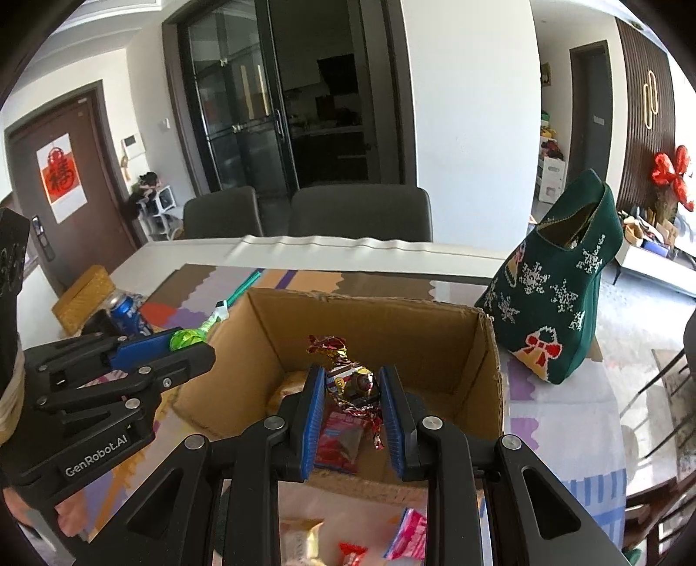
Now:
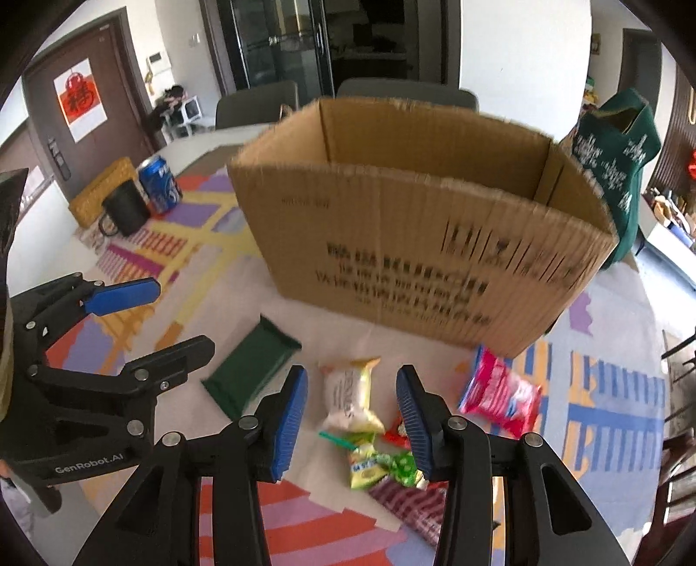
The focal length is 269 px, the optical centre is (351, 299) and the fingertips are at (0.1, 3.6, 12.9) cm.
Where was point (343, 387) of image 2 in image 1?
[295, 545]
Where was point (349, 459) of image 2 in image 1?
out of view
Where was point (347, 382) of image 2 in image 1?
[297, 541]
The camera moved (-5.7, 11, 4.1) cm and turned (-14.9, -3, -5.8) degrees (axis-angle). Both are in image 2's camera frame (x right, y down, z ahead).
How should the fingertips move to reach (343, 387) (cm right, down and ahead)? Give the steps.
Match in image 1: (295, 545)
Lens distortion: too large to triangulate
Depth by eye ≈ 18.1 cm
Right of the camera ≈ -0.6 cm
Down from the camera ≈ 6.1 cm
Offset = (right, down, depth) - fingertips = (-0.6, 6.1, 18.1) - (0.1, 3.6, 12.9) = (-0.7, 2.5, 5.2) cm
Is that point where the fingertips would close? no
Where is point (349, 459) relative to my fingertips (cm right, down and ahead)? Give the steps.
Match in image 1: out of view, so can't triangulate
Depth by eye ≈ 16.1 cm
Right of the camera ≈ -0.2 cm
Down from the camera ≈ 10.9 cm
Offset = (right, down, depth) - fingertips = (-0.2, 10.9, 16.1) - (0.1, 3.6, 12.9) = (-0.3, 7.3, 3.2) cm
Is that point where the fingertips would close? no
